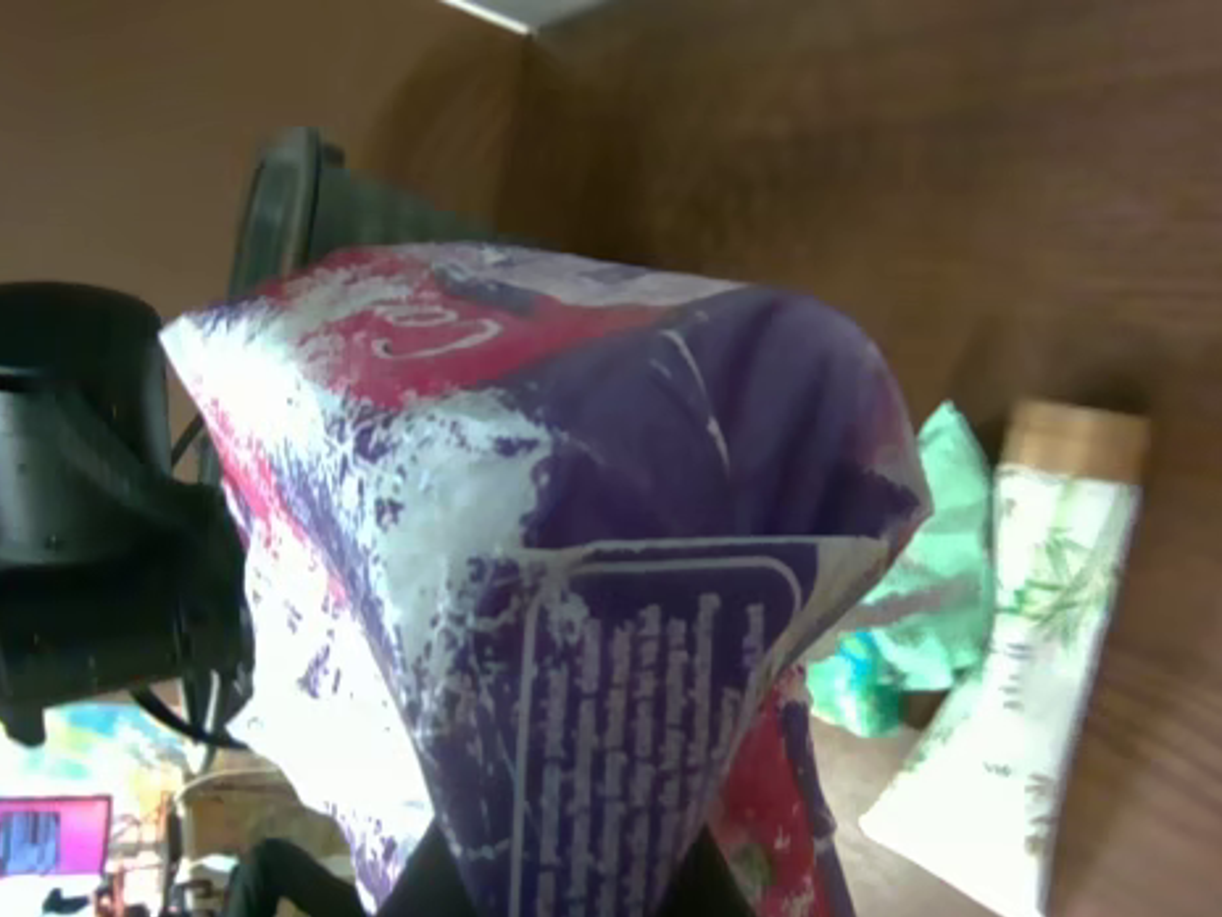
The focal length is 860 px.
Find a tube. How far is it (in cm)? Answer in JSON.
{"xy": [962, 815], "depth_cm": 34.8}
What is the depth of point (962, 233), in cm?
42.7
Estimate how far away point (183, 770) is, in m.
2.458
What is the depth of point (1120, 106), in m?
0.366
